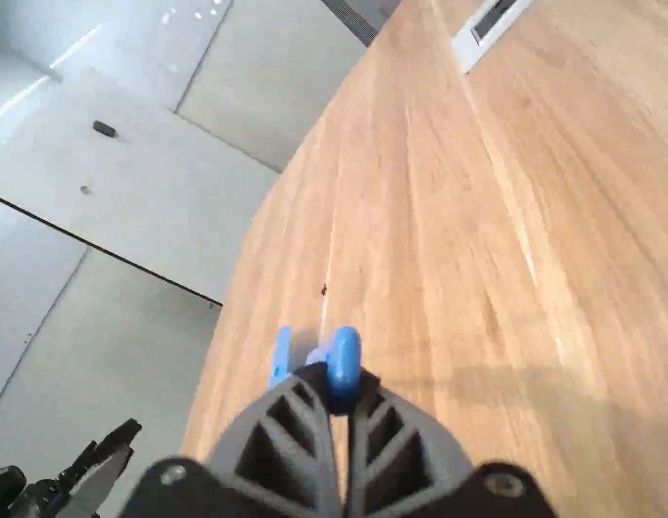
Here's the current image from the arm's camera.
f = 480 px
1. How far off is the spot at x=81, y=43 from whoever took this picture in metres? A rough figure will do.
2.8 m.
2. How far off is the spot at x=485, y=344 from whoever took this picture in metres? A rough figure will do.
0.3 m.
3. How far off is the spot at x=142, y=464 from whoever took this picture in metres? A rough figure will do.
1.9 m.
4. How far off is the spot at x=75, y=359 from whoever took this picture in metres? A rough figure will do.
2.0 m.
5. How far off is the spot at x=32, y=95 from whoever took this picture in metres? A rough figure will do.
2.7 m.
6. How far off is the spot at x=611, y=500 from whoever took this picture in metres? A rough figure will do.
0.2 m.
